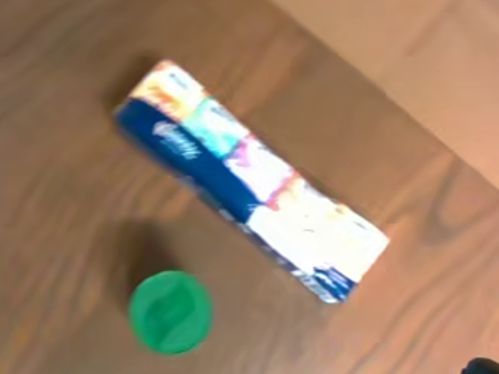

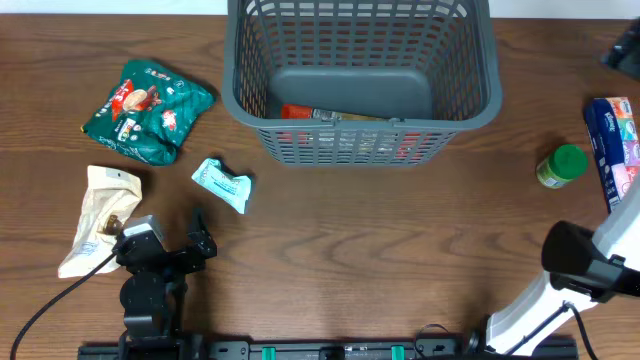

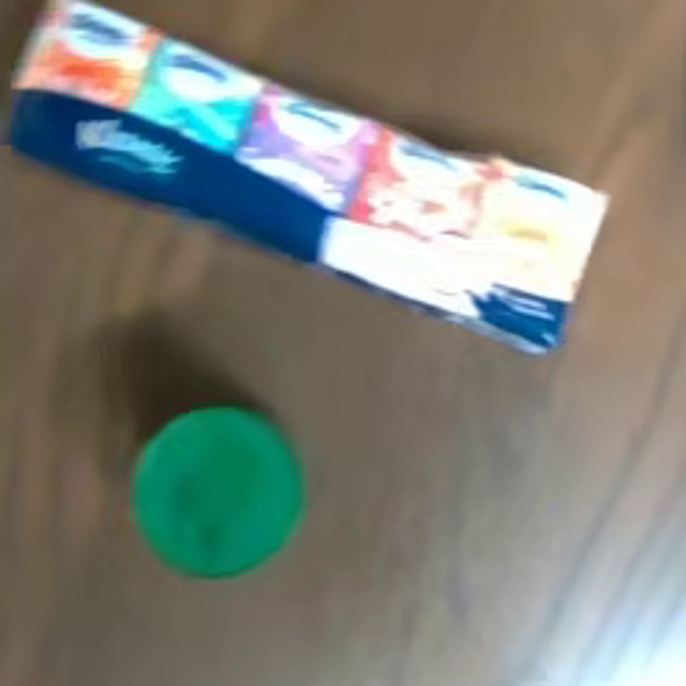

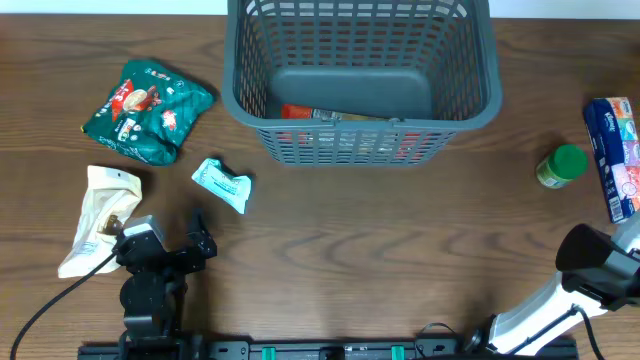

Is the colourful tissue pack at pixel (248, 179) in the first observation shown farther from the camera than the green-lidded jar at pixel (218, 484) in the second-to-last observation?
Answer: Yes.
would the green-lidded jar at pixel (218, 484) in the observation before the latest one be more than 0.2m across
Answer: No.
